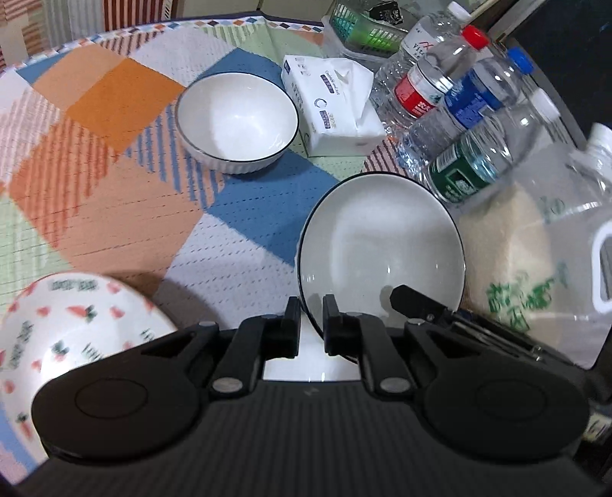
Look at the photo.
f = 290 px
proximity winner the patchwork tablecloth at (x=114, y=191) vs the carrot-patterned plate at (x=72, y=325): carrot-patterned plate
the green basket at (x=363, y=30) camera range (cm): 32.8
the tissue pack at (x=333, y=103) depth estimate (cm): 29.8
